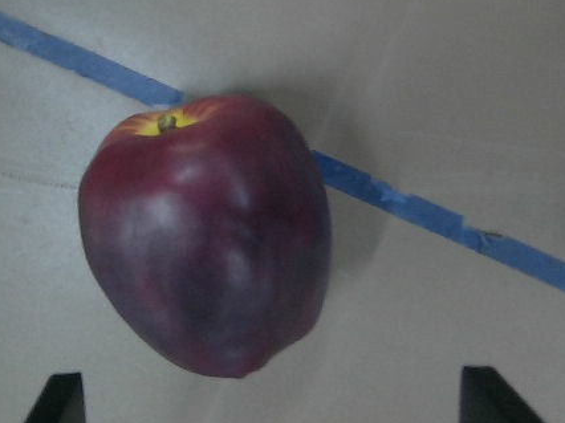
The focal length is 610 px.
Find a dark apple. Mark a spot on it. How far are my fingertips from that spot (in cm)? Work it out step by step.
Where the fingertips would meet: pixel (269, 387), depth ≈ 16.0 cm
Dark apple: pixel (203, 211), depth ≈ 16.0 cm
Forward = object depth - fingertip depth = 16.0 - 16.0 = 0.0 cm
Right of the fingertips ≈ -1.7 cm
Down from the fingertips ≈ -4.6 cm
Straight-line distance = sqrt(forward^2 + right^2 + down^2) = sqrt(0.0^2 + (-1.7)^2 + (-4.6)^2) = 4.9 cm
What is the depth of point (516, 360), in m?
0.225
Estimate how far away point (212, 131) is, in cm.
16.8
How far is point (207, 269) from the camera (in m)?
0.161
